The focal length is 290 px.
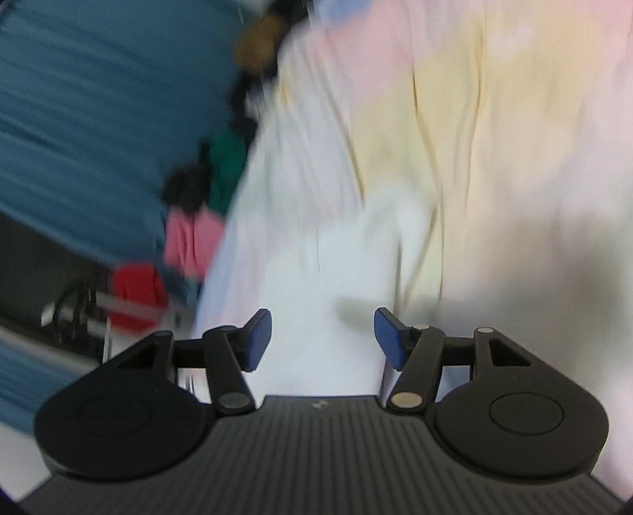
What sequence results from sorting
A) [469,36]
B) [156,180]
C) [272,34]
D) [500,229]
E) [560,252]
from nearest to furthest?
[560,252] → [500,229] → [469,36] → [272,34] → [156,180]

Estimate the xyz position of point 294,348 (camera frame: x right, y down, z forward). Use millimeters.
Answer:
(-26, 92, 267)

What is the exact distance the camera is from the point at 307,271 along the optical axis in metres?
0.282

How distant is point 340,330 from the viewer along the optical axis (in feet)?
0.752

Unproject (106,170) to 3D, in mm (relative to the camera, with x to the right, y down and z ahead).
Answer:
(-1119, -415, 1183)

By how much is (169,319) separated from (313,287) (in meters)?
1.219

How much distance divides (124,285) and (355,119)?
48.63 inches

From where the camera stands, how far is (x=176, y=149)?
1.367 meters

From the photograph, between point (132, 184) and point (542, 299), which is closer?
point (542, 299)

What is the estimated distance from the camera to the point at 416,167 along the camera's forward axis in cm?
21.3

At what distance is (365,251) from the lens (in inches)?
9.01

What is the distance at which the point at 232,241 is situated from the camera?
450 millimetres

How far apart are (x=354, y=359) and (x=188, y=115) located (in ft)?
5.182

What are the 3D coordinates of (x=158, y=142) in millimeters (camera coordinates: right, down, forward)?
(-864, -569, 1307)

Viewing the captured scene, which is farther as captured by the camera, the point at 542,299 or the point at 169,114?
the point at 169,114

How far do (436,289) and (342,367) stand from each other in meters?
0.098

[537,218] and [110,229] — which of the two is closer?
[537,218]

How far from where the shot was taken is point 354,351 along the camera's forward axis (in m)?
0.211

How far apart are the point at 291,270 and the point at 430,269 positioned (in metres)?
0.162

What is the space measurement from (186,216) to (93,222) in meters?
0.564

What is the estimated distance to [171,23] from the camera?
1126 mm

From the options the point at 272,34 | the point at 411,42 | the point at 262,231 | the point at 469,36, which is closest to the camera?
the point at 469,36

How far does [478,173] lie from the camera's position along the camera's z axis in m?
0.165
